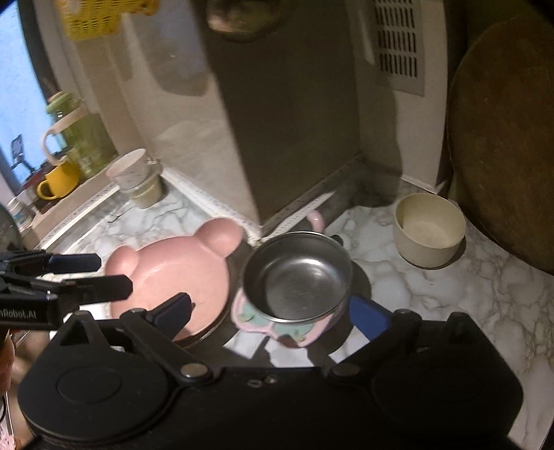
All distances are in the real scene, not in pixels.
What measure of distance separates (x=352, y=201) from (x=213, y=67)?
1.089 ft

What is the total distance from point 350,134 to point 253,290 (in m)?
0.290

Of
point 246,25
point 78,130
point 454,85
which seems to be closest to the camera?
point 246,25

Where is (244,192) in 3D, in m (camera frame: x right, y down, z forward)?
(-0.034, -0.051, 0.311)

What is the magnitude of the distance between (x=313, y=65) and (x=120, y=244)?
51.7cm

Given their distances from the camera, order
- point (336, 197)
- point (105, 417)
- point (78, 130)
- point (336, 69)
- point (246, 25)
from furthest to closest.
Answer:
point (78, 130) > point (336, 197) > point (336, 69) > point (246, 25) > point (105, 417)

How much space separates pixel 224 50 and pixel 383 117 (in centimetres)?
26.8

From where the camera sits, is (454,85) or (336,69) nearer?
(454,85)

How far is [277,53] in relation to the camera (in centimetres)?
23.0

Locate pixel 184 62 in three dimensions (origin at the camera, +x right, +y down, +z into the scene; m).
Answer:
(-0.093, -0.183, 0.217)

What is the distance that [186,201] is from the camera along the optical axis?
0.524 m

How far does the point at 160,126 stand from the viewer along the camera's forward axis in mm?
413

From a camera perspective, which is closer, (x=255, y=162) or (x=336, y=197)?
(x=255, y=162)

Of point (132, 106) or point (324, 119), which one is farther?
point (132, 106)

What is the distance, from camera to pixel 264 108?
0.258 m

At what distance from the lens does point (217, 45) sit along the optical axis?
18.7 cm

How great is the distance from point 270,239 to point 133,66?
393 millimetres

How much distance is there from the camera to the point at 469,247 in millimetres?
321

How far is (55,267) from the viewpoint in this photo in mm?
167

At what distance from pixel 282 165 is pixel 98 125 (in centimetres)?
56.0

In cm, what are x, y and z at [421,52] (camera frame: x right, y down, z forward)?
(19.5, -23.7, 22.9)

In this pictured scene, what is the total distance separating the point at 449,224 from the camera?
0.326 metres

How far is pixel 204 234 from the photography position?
1.184 feet
